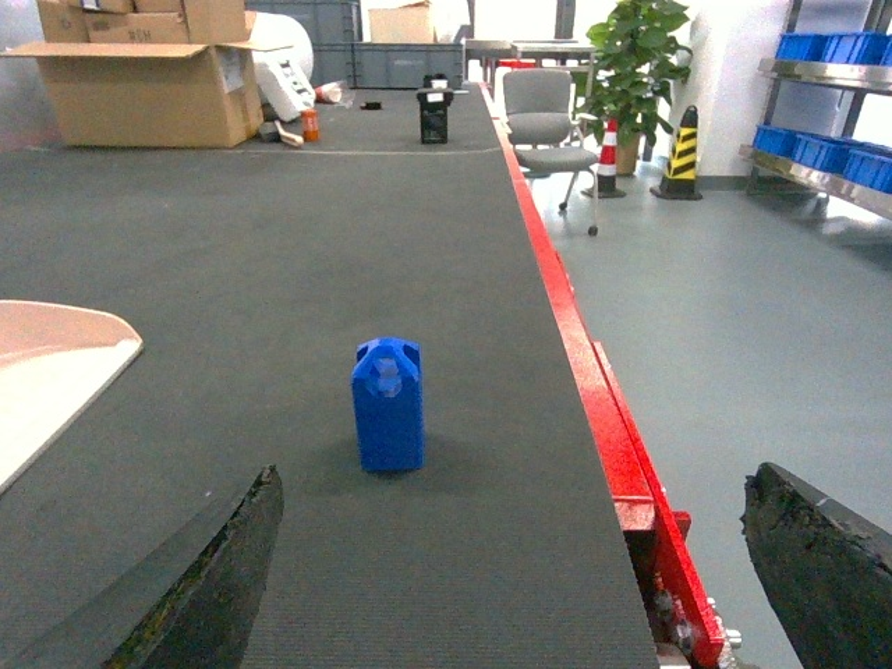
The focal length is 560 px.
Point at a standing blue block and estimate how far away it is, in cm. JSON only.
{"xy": [389, 406], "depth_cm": 37.9}
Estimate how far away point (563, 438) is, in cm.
44.1
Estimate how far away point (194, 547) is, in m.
0.08
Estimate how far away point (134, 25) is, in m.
1.36
